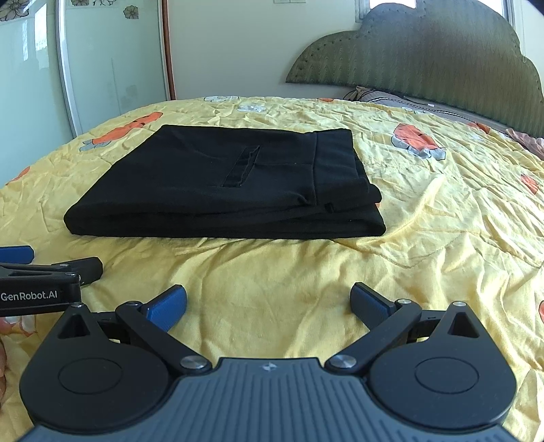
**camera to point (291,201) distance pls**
180mm

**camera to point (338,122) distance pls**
437mm

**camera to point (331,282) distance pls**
153mm

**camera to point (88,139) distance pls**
429mm

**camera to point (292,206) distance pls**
184mm

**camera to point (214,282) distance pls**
155mm

